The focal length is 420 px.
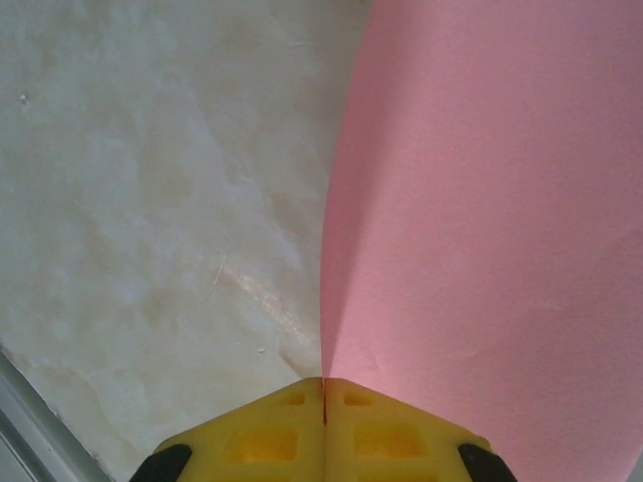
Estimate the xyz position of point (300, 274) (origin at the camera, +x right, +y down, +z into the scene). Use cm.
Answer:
(-0.6, 1.0, 12.7)

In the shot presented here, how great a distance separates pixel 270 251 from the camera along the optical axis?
13.1cm

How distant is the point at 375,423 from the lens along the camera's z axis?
0.232ft

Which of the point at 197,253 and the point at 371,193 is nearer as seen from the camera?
the point at 371,193

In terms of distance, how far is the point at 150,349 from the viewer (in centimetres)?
14.6

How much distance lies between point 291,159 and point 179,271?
0.054 m

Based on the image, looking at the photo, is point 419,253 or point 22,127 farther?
point 22,127

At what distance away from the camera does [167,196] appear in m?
0.143

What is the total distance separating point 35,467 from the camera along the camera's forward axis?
6.51 inches

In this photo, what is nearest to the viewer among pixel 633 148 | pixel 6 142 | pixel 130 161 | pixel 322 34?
pixel 633 148

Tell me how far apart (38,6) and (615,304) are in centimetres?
22.0

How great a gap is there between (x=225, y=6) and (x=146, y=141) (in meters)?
0.052

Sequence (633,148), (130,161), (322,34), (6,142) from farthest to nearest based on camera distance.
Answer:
(6,142) → (130,161) → (322,34) → (633,148)

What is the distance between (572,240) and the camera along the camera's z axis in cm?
10.3

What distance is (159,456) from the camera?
0.061 meters

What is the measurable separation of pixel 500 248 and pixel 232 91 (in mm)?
94

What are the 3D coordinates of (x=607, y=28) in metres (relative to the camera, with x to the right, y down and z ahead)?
(0.068, -0.051, 0.100)

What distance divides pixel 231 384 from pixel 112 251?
0.065 meters

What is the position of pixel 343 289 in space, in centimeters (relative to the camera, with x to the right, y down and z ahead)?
(0.6, 1.4, 12.2)

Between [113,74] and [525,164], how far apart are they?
14.1 cm

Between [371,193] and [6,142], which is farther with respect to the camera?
[6,142]

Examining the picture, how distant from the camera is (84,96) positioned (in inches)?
6.12

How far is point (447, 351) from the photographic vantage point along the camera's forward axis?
4.45 inches
